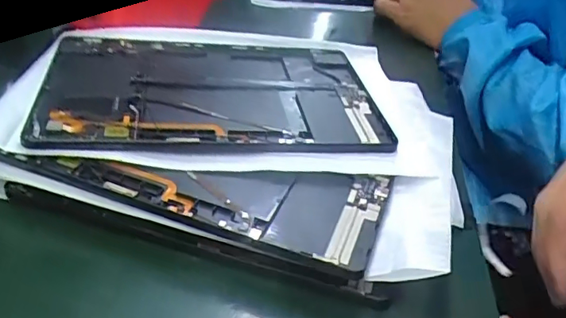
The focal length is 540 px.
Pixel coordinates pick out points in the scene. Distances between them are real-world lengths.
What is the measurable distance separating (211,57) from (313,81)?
3.28 inches

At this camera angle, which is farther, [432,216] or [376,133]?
[376,133]

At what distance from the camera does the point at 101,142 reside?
0.32 meters

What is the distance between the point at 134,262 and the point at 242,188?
7.4 centimetres

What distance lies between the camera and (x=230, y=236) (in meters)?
0.28

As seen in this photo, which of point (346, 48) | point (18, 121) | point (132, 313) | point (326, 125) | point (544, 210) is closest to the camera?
point (132, 313)

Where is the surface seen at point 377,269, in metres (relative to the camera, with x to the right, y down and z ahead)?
(0.048, 0.056, 0.273)

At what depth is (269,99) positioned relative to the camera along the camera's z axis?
0.40 m

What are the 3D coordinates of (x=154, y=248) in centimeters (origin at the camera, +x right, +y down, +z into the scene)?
(-7.2, 5.0, 30.6)

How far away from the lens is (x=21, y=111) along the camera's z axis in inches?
13.27

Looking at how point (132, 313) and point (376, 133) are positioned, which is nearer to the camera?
point (132, 313)

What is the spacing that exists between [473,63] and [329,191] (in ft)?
1.01

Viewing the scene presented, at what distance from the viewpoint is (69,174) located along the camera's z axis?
308mm

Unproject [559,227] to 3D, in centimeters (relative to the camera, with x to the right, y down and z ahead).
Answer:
(14.3, 3.6, 28.0)

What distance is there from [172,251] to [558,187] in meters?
0.21

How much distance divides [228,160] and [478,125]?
1.076 ft

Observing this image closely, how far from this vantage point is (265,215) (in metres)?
0.30

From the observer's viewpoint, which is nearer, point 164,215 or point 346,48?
point 164,215

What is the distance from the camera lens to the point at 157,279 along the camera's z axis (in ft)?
0.96

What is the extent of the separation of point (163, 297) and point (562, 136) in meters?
0.38

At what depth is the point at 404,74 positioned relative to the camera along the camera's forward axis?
621mm

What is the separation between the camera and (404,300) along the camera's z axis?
294 mm

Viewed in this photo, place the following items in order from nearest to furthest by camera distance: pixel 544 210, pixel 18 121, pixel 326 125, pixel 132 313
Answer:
pixel 132 313 → pixel 544 210 → pixel 18 121 → pixel 326 125
